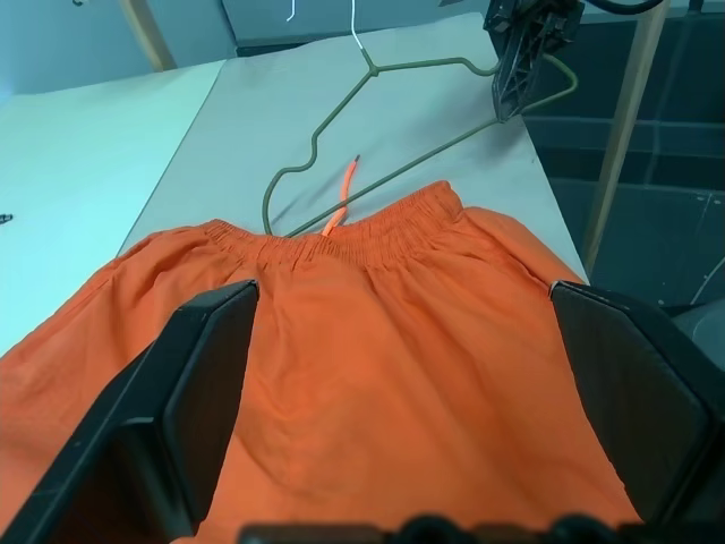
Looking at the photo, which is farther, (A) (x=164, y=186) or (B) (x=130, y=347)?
(A) (x=164, y=186)

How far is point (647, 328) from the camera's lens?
2.91 inches

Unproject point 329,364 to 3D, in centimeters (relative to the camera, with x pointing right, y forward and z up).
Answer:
(-1.8, 25.9, -5.3)

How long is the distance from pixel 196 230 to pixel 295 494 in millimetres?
209

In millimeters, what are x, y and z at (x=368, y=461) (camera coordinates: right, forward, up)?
(4, 222, -94)

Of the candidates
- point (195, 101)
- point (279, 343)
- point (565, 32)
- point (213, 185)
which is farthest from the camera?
point (195, 101)

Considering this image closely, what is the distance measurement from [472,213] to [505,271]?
0.162ft

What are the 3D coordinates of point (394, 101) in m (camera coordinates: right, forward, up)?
(0.038, 0.497, 0.191)

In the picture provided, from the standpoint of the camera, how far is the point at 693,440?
0.06 m

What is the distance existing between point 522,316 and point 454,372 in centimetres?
5.3

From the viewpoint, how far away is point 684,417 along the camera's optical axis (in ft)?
0.21

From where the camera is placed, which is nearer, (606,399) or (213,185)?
(606,399)

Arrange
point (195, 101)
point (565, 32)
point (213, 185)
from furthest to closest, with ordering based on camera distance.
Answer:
point (195, 101) → point (213, 185) → point (565, 32)

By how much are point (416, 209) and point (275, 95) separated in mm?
347

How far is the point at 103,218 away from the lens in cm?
45.9

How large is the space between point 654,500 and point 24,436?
32.1cm

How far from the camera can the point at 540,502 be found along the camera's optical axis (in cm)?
19.6

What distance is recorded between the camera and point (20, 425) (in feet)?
0.89

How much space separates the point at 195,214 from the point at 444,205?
0.809 ft

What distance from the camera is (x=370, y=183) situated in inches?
15.89

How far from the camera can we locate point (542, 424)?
0.22m

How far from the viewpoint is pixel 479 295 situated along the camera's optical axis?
0.885 ft

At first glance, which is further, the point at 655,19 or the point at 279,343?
the point at 655,19
